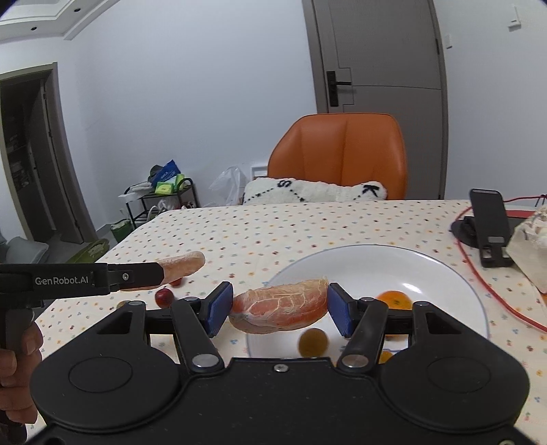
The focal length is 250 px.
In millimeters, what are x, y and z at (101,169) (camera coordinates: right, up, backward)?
(-1815, 579, -2061)

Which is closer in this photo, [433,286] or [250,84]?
[433,286]

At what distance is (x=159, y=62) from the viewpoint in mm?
1502

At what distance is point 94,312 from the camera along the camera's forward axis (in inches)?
10.65

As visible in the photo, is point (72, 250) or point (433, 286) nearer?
point (433, 286)

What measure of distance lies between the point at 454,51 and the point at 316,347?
166.9cm

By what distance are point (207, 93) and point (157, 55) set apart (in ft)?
1.917

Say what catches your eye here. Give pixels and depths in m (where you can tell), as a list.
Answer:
- small brownish fruit (313, 342): 0.185 m
- red cable (496, 294)
- orange chair (342, 154): 0.783 m
- peeled pomelo segment (279, 310): 0.121 m
- white plate (444, 274): 0.213 m
- phone stand (489, 226): 0.266 m

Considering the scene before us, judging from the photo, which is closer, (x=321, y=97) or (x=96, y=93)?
(x=321, y=97)

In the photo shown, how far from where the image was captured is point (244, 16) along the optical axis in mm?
1270

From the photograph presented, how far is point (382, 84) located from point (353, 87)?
187mm

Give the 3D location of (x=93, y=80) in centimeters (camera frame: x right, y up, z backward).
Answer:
(-178.5, 138.4, -162.6)

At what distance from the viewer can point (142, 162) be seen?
1934 millimetres

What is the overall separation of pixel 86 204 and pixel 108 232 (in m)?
0.412

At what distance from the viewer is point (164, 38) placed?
139.7cm

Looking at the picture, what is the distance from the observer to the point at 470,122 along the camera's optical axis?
1.013m

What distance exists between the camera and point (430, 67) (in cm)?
118.5

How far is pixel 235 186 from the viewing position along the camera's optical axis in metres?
1.613
